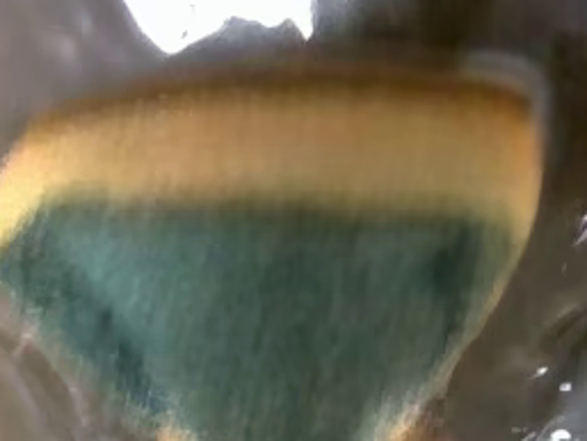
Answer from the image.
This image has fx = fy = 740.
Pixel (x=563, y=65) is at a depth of 0.082m.
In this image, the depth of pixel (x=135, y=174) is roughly 0.081m.
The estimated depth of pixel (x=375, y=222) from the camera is 0.077m.
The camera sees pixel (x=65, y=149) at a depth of 0.086m.
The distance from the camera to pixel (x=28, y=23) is 0.086m.
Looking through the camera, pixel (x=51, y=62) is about 0.088m away.
